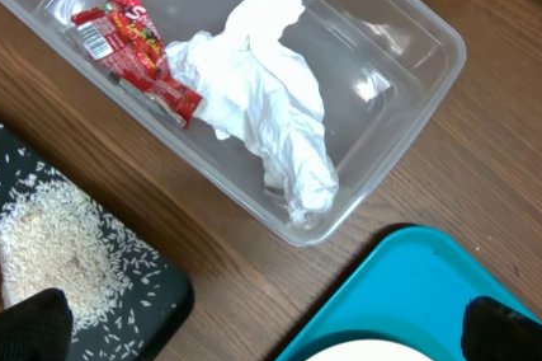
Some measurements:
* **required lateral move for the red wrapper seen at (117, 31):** left
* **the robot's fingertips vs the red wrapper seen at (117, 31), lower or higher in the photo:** lower
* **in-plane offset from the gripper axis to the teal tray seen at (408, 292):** right 4.9 inches / down 7.6 inches
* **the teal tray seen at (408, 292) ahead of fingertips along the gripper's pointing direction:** 8.4 inches
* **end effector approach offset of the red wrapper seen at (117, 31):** 11.5 inches
